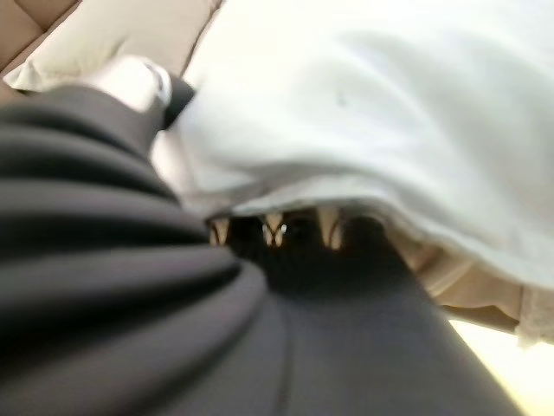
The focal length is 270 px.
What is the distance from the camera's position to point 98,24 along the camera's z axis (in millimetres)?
516

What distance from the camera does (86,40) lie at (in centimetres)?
51.2

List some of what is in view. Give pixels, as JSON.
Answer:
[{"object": "hanging cloth", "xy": [363, 113]}]

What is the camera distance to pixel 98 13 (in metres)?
0.521

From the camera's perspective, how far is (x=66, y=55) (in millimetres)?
510

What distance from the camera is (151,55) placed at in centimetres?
50.2

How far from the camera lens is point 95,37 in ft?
1.680

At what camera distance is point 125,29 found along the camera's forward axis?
1.678ft

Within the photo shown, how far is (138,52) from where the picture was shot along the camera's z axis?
0.503 m
